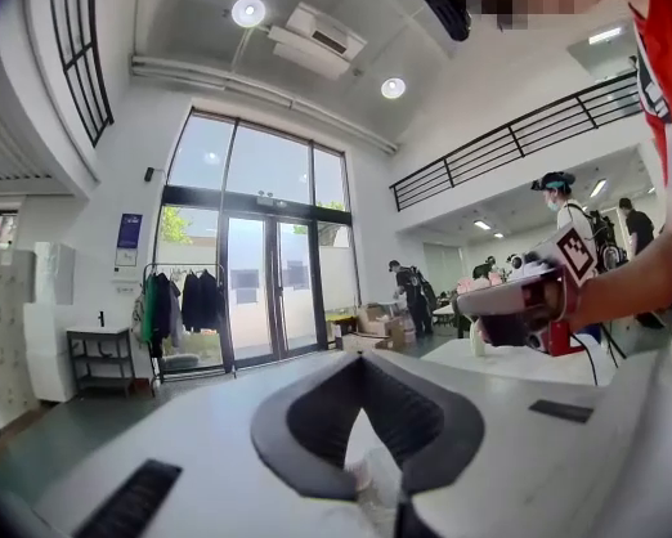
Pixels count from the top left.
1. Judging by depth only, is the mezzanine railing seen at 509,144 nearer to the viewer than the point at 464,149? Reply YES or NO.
YES
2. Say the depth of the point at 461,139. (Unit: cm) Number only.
276.2
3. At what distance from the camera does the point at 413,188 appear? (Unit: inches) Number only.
149.2
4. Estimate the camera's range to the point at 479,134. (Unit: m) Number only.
2.461
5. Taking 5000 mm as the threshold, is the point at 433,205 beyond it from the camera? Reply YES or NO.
NO
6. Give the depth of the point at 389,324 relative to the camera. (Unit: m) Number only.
2.715
